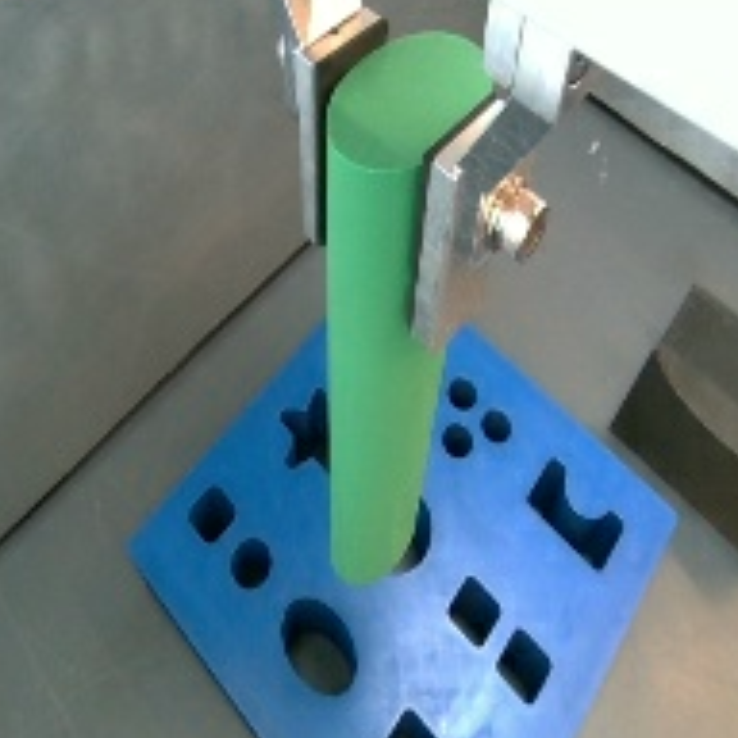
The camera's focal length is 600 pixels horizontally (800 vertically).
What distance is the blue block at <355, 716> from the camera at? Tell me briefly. Maybe 30.2 cm.
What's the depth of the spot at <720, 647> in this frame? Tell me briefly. 37.5 cm from the camera.
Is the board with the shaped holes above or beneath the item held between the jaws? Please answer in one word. Beneath
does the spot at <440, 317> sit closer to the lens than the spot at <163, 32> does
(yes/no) Yes.
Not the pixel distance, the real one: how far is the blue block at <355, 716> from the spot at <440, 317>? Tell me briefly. Around 22.1 cm.
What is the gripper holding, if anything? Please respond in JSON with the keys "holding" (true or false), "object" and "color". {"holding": true, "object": "cylinder", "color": "green"}
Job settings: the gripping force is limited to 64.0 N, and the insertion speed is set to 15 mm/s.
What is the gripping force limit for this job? 64.0 N
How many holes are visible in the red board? The board with holes is blue, not red, and at least eleven of its holes are at least partly visible.
